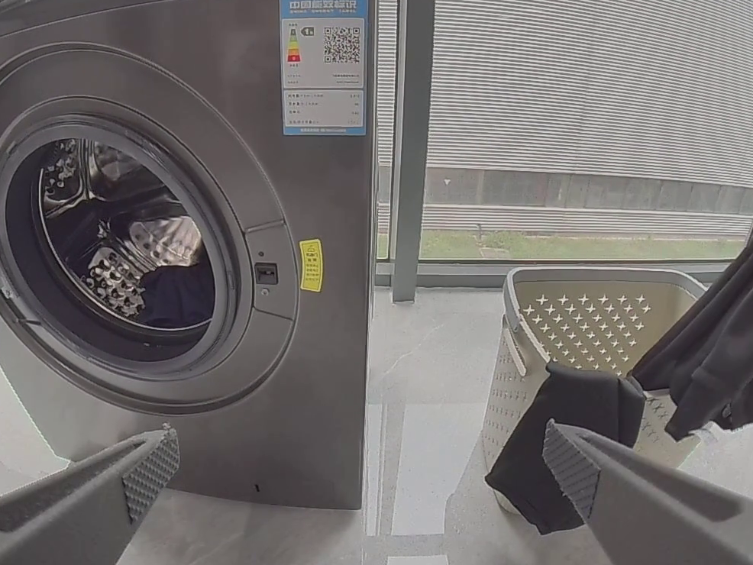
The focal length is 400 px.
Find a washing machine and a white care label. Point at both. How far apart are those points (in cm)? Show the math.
Washing machine: pixel (137, 70), depth: about 29.8 cm
White care label: pixel (325, 29), depth: about 27.6 cm
Offset in the image plane: about 16.4 cm
Depth offset = 29.8 - 27.6 = 2.2 cm
Straight-line distance = sqrt(offset in the image plane^2 + depth offset^2) = sqrt(16.4^2 + 2.2^2) = 16.5 cm
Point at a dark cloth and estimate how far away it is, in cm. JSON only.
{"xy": [590, 400], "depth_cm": 38.6}
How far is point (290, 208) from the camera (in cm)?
34.1
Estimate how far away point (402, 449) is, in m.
0.69
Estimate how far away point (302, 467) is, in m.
0.51
